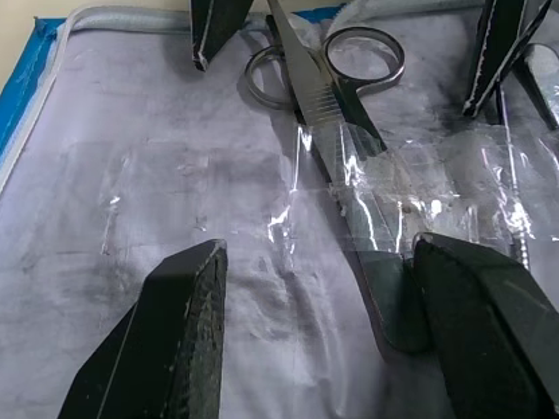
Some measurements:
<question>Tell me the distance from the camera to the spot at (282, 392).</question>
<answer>The camera is 90 mm from the spot at (282, 392).</answer>
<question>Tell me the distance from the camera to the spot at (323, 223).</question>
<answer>The camera is 111 mm from the spot at (323, 223).</answer>
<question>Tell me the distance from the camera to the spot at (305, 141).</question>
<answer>The camera is 125 mm from the spot at (305, 141).</answer>
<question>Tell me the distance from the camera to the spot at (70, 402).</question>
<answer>The camera is 63 mm from the spot at (70, 402).</answer>
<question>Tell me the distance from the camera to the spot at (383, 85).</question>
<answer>The camera is 137 mm from the spot at (383, 85).</answer>
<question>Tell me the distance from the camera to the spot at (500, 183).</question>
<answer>The camera is 111 mm from the spot at (500, 183).</answer>
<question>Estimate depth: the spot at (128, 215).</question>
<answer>That's 112 mm.</answer>
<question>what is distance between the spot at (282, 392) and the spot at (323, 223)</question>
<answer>Just about 36 mm.</answer>
